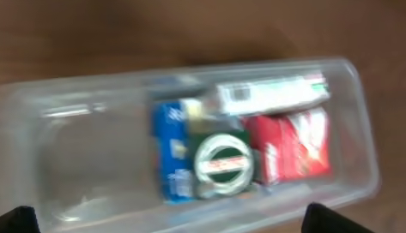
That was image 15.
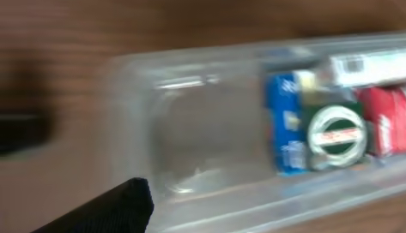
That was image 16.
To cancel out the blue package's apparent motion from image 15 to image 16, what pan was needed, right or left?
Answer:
right
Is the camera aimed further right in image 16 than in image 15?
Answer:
no
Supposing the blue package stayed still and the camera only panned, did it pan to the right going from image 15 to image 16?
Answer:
no
